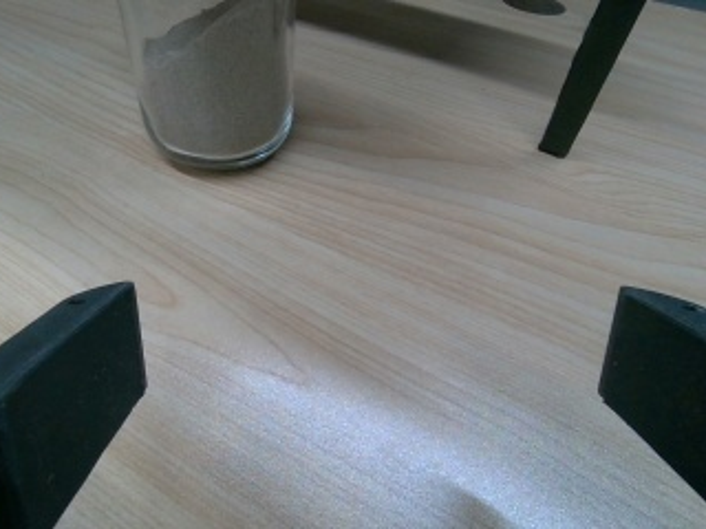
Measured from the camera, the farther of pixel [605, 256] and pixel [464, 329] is pixel [605, 256].
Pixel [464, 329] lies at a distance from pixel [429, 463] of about 4.0 centimetres.
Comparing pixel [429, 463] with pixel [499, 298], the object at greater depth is pixel [499, 298].
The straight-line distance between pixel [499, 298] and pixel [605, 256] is 4.6 centimetres.
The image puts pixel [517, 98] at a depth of 23.7 centimetres.
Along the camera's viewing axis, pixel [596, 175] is 19.6 centimetres out.
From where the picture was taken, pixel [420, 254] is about 15.2 centimetres away.
